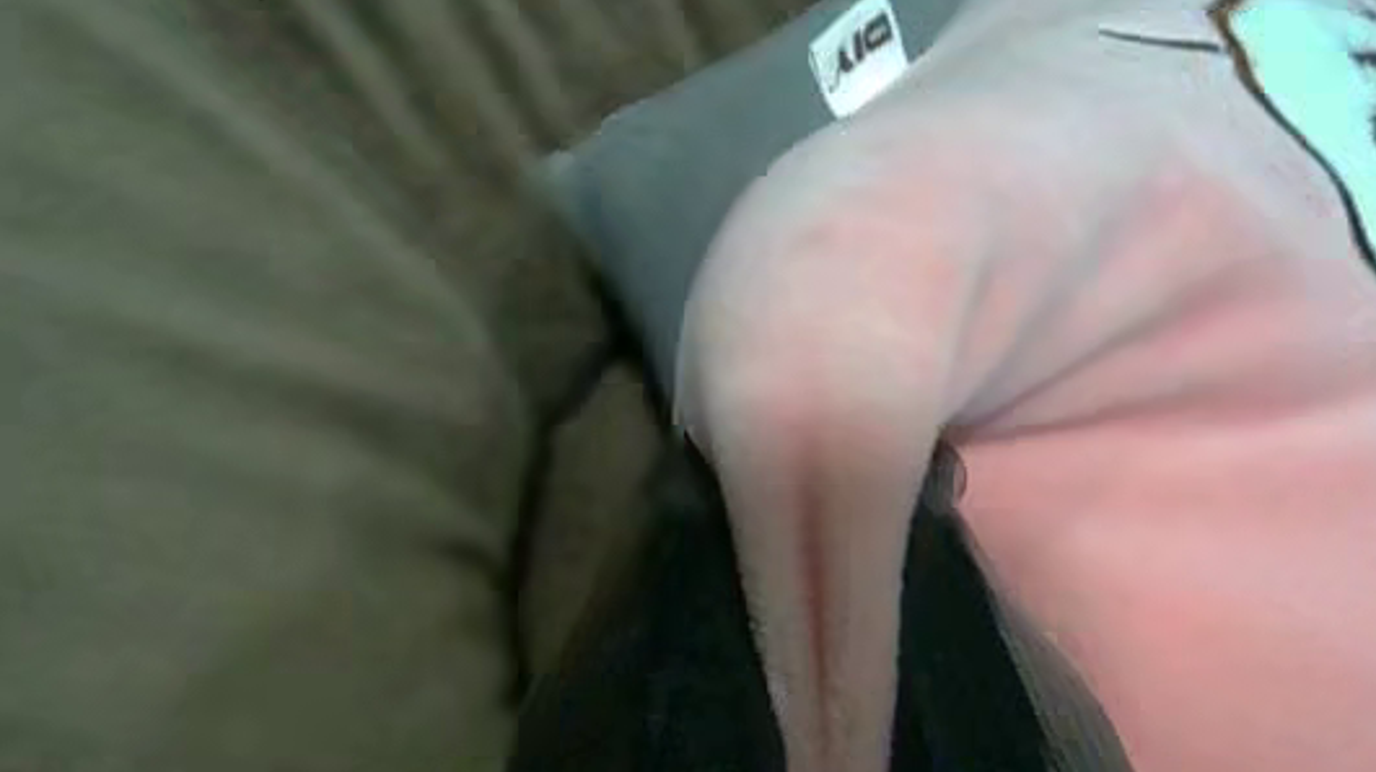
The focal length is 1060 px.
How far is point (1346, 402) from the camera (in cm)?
11.4
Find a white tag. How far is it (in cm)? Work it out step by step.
Position in the image: (859, 50)
Endpoints: (819, 85), (896, 24)
Apparent size = √((896 - 819)² + (85 - 24)²) = 98 px
Real size ≈ 3.0 cm
Distance = focal length · real size / apparent size = 1060 · 3.0 / 98 = 32.4 cm
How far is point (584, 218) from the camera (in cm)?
37.0
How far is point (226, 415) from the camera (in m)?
0.285
